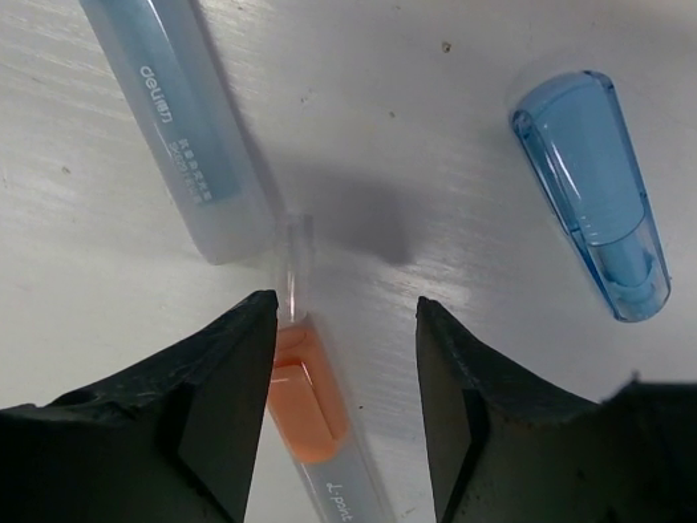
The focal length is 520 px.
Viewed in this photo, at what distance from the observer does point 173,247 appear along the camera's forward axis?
0.524 ft

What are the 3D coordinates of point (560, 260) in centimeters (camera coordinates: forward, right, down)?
(16.7, 6.9, 0.0)

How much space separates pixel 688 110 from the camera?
148 mm

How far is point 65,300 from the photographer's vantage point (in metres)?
0.17

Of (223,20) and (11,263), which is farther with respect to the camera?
(11,263)

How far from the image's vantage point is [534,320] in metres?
0.18

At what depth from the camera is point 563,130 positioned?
0.444ft

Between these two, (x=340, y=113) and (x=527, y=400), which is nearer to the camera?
(x=527, y=400)

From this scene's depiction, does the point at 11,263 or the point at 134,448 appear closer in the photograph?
the point at 134,448

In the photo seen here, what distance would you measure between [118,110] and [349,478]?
14.8cm

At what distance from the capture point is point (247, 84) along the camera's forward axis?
14.0 centimetres

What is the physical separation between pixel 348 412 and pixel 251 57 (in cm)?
12.4

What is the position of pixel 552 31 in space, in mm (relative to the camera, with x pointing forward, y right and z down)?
(137, 55, -62)

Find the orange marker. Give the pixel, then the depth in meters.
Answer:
(308, 397), 0.170 meters

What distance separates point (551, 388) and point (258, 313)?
0.237ft

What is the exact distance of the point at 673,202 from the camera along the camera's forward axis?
160mm

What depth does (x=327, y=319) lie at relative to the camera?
0.17 meters

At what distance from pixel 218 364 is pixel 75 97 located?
91 mm
